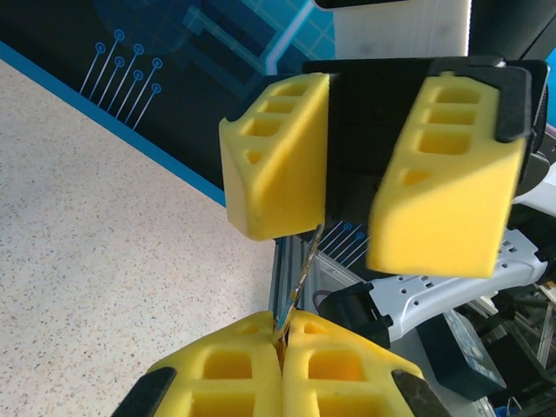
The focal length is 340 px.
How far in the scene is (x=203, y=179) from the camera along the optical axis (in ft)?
2.229

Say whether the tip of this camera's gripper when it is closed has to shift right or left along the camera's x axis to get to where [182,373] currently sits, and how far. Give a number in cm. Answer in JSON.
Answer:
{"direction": "left", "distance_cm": 1.9}

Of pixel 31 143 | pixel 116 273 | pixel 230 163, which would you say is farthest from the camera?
pixel 31 143

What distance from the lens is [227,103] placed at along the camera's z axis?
0.613 m

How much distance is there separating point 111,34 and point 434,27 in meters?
0.604

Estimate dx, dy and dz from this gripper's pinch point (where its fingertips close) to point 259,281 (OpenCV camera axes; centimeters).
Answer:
(-3.1, 8.5, 45.5)

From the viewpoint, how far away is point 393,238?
0.065 m

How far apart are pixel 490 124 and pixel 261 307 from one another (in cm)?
46.8

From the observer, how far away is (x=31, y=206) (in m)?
0.384

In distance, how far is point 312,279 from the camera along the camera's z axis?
0.656 meters

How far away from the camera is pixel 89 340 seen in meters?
0.322

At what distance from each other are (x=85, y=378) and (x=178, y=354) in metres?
0.301

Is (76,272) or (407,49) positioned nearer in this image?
(407,49)

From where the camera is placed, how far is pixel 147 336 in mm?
361

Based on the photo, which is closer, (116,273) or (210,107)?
(116,273)

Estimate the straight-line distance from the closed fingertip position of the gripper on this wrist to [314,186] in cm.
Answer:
4.9

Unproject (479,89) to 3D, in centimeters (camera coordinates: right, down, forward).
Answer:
(5.4, -3.2, 9.0)

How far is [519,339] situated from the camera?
2.561 metres

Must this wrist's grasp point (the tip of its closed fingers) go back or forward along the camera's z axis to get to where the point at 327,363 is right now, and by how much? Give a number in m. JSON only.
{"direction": "back", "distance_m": 0.022}

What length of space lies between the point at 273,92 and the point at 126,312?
0.338m

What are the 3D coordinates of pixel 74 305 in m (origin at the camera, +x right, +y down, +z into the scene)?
(-0.204, 0.097, 0.335)

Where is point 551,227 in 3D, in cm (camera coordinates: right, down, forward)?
(31.4, 2.2, 38.4)

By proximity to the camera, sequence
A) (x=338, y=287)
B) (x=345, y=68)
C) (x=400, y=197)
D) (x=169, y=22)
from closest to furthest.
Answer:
(x=400, y=197) → (x=345, y=68) → (x=169, y=22) → (x=338, y=287)

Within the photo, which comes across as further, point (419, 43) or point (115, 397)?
point (115, 397)

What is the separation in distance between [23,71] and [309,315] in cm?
68.7

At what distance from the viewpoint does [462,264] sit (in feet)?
0.243
